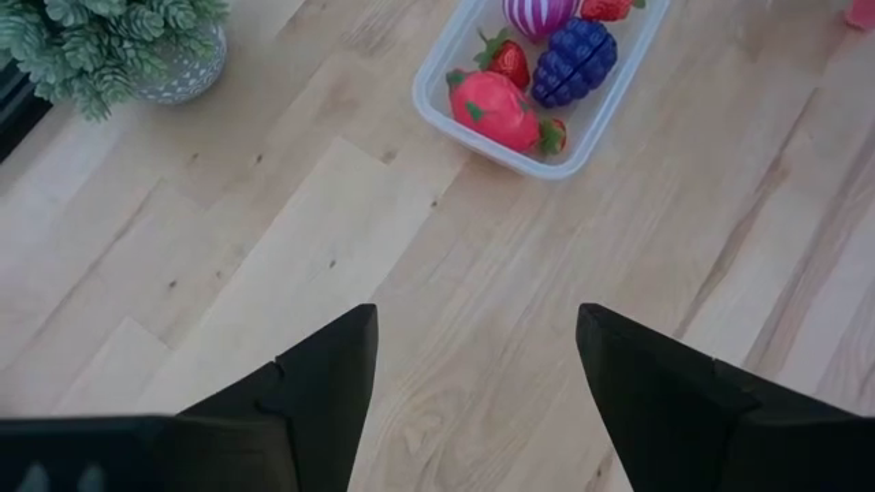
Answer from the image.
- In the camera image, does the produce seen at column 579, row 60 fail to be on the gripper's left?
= yes
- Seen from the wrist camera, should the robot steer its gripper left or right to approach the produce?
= right
